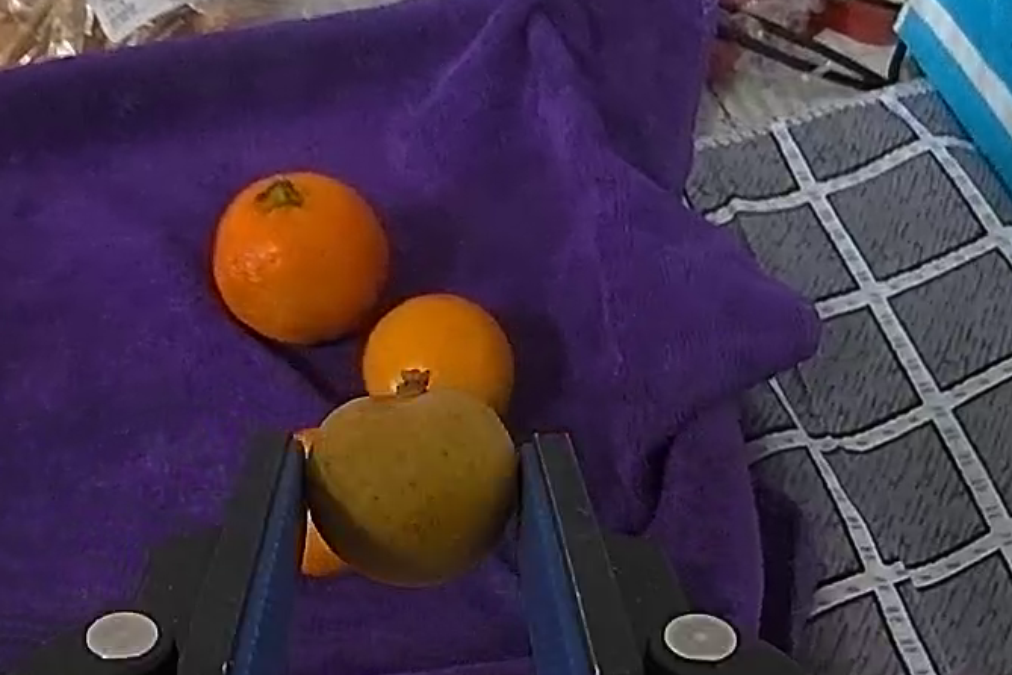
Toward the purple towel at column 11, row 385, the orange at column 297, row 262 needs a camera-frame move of 8 centimetres to the left, 3 centimetres down and 1 centimetre forward.
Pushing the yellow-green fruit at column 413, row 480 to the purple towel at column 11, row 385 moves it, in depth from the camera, farther
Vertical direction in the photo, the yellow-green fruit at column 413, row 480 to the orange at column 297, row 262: up.
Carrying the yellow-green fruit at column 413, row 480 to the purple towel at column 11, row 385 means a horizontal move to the left in the frame.
